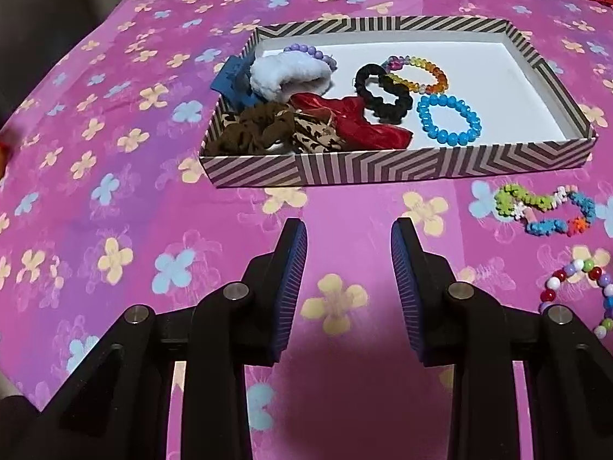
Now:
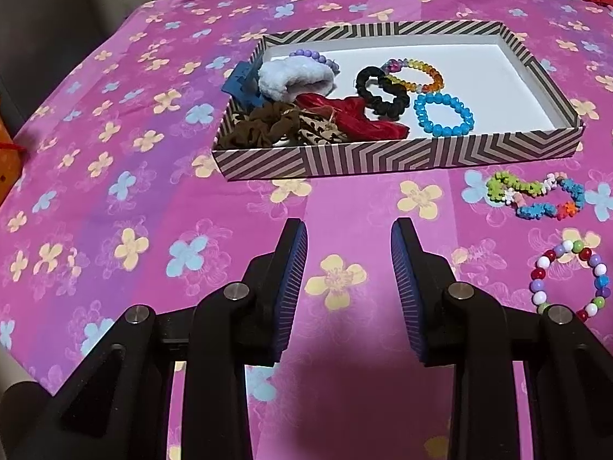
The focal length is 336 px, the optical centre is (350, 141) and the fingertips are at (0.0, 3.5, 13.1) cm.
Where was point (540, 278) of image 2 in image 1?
[550, 300]
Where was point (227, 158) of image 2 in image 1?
[216, 164]
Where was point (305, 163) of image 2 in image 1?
[300, 171]
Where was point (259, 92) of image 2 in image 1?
[251, 91]
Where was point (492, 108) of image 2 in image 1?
[501, 114]
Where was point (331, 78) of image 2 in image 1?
[328, 75]
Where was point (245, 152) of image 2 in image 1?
[236, 159]
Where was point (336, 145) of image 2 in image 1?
[334, 153]
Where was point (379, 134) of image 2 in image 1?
[381, 141]
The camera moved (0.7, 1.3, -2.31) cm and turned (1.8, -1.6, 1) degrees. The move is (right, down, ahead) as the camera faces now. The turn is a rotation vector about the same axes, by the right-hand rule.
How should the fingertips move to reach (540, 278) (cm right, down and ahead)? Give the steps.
Match in image 1: (550, 300)
Lens distortion: too large to triangulate
Depth ≈ 18.9 cm
Right of the camera ≈ 13.1 cm
Down from the camera ≈ 9.3 cm
Offset = (right, down, depth) - fingertips = (13.1, 9.3, 18.9) - (0.0, 3.5, 13.1) = (13.1, 5.8, 5.8) cm
Between the fingers? no
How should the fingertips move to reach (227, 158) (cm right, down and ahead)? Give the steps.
Match in image 1: (216, 164)
Lens distortion: small
Without the rotation = (216, 164) rotated by (-1.8, 1.6, -1) degrees = (227, 177)
Parallax in y = 177 - 158 = 19 px
Pixels from centre = 177 - 141 = 36 px
Depth = (focal length × move down - pixels from centre × move ahead) / parallax = (336 × 1.3 - 36 × (-2.31)) / 19 = (436.8 - (-83.16)) / 19 = 519.96 / 19 = 27.4 cm
Right of the camera ≈ -10.5 cm
Down from the camera ≈ 1.4 cm
Offset = (right, down, depth) - fingertips = (-10.5, 1.4, 27.4) - (0.0, 3.5, 13.1) = (-10.5, -2.1, 14.3) cm
Between the fingers? no
